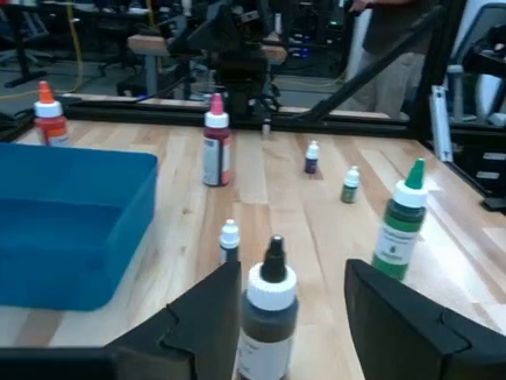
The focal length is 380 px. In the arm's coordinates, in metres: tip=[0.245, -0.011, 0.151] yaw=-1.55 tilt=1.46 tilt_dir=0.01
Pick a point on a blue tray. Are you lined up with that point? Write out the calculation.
Blue tray: pixel (20, 219)
Where the gripper would land, going straight down: below the picture
Gap right in the picture ~ -0.263 m
Gap up in the picture ~ 0.273 m
Picture right, in the arm's axes = (cos(yaw), sin(yaw)) = (cos(-1.55), sin(-1.55)) = (0.021, -1.000)
Picture up, in the arm's axes = (-sin(yaw), cos(yaw)) = (1.000, 0.021)
Move = gap right * picture right + gap up * picture up = -0.263 * (0.021, -1.000) + 0.273 * (1.000, 0.021) = (0.267, 0.269) m
Target = tip + move = (0.245, -0.011) + (0.267, 0.269) = (0.512, 0.258) m
Distance to move = sqrt(0.267**2 + 0.269**2) = 0.379 m
Lined up (within 0.02 m)? 0.379 >= 0.02, so no
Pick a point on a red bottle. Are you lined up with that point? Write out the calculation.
Red bottle: pixel (216, 141)
Where the gripper would land, going straight down: below the picture
Gap right in the picture ~ -0.063 m
Gap up in the picture ~ 0.387 m
Picture right, in the arm's axes = (cos(yaw), sin(yaw)) = (cos(-1.55), sin(-1.55)) = (0.021, -1.000)
Picture up, in the arm's axes = (-sin(yaw), cos(yaw)) = (1.000, 0.021)
Move = gap right * picture right + gap up * picture up = -0.063 * (0.021, -1.000) + 0.387 * (1.000, 0.021) = (0.386, 0.071) m
Target = tip + move = (0.245, -0.011) + (0.386, 0.071) = (0.631, 0.060) m
Distance to move = sqrt(0.386**2 + 0.071**2) = 0.392 m
Lined up (within 0.02 m)? 0.392 >= 0.02, so no
